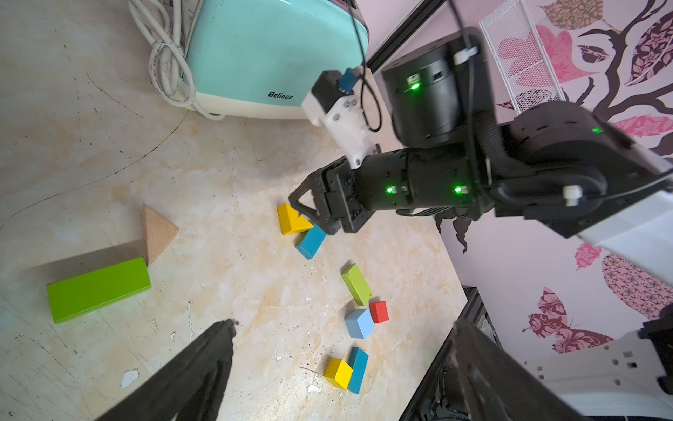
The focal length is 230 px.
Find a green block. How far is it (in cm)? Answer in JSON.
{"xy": [85, 293], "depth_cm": 19.1}
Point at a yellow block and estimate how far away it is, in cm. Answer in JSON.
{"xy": [340, 372], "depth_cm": 31.9}
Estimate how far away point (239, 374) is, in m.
0.27
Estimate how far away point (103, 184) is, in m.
0.24
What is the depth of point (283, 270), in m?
0.34
